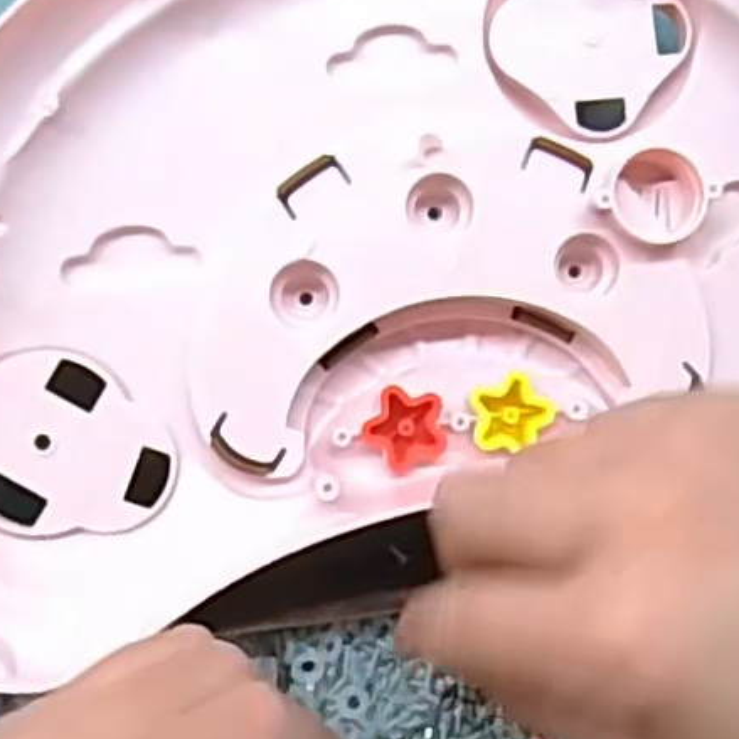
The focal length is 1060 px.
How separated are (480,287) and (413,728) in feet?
0.440

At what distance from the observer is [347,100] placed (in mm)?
332

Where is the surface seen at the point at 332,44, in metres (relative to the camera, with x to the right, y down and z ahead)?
(-0.012, -0.104, 0.331)

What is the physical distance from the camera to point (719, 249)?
34.2cm

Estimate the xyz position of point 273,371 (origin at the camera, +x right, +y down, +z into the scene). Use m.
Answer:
(-0.029, 0.000, 0.328)

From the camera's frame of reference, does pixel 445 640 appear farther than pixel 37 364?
No

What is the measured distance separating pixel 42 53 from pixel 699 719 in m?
0.244

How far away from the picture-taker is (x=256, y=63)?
32.9cm

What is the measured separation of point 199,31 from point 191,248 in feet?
0.222

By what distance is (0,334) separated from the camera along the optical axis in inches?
12.78

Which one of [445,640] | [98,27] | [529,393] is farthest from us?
[529,393]

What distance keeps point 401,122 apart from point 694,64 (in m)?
0.099

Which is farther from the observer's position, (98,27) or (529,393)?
(529,393)

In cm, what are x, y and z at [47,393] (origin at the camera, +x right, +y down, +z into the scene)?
(-9.6, 0.6, 32.6)

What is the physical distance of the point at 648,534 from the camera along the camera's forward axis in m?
0.228

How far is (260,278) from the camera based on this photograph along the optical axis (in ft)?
1.076

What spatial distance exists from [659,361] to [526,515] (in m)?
0.113

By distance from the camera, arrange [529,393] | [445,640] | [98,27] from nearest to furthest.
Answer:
[445,640]
[98,27]
[529,393]

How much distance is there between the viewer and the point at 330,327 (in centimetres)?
32.9

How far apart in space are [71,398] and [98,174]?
0.068 m

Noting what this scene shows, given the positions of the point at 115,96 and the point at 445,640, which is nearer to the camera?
the point at 445,640

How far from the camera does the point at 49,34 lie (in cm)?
30.3

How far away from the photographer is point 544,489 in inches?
9.63
